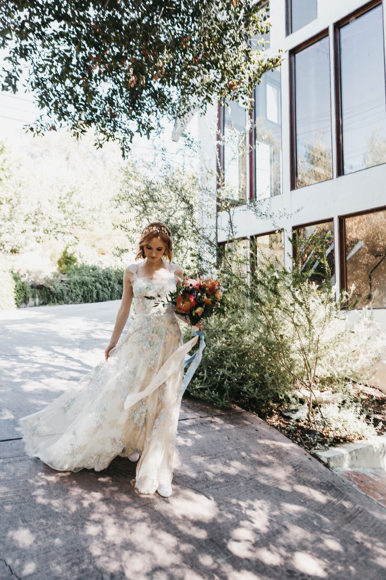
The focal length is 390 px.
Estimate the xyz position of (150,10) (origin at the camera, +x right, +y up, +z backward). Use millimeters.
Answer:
(-429, 2824, -3941)

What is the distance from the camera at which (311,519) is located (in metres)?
2.91

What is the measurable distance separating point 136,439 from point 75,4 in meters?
4.12

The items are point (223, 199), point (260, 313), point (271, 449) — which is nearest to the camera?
point (271, 449)

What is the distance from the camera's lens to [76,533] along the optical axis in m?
2.49

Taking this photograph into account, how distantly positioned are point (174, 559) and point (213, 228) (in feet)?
23.6

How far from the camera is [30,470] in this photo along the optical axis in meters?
3.19

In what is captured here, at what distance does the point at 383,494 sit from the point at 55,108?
5120 mm

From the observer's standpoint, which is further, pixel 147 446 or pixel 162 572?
pixel 147 446

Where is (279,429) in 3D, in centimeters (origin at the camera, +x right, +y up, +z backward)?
(102, -163, -456)

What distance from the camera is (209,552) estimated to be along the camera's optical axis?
245 cm

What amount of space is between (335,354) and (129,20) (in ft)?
14.9

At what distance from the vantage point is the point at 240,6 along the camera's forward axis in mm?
4328

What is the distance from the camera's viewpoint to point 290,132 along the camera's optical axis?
854 cm

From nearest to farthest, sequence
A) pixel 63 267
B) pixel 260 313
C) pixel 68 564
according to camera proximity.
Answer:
pixel 68 564 < pixel 260 313 < pixel 63 267

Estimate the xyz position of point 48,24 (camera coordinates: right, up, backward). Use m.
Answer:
(-1.45, 2.67, -3.92)

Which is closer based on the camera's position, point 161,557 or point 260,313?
point 161,557

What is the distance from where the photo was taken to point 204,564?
2336 millimetres

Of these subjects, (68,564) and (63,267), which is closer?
(68,564)

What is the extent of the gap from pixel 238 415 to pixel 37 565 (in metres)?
3.02

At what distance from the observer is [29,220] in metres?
19.2

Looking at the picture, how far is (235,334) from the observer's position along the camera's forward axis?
5199mm

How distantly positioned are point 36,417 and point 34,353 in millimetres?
4347
